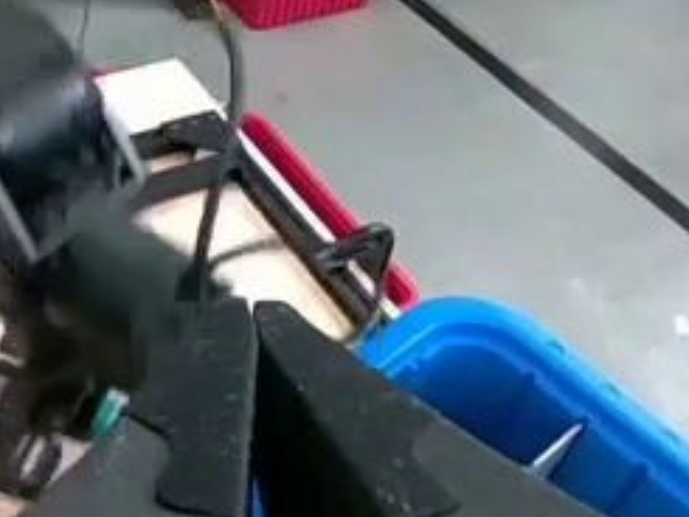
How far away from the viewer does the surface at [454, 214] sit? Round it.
2.07 m
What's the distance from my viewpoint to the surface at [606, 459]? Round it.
0.47 m
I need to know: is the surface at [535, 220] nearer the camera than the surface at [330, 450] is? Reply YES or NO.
NO
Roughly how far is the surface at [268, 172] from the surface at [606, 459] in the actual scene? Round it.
0.44 m
